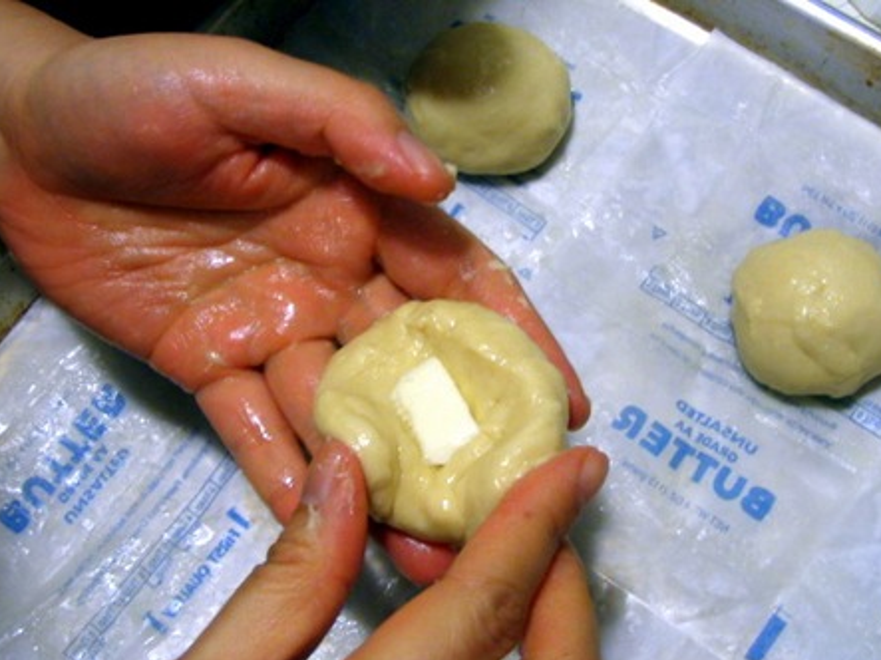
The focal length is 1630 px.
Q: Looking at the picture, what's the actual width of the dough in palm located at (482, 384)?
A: approx. 2.6 inches
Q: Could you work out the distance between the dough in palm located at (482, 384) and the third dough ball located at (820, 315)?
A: approx. 4.5 inches
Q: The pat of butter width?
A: approx. 0.6 inches
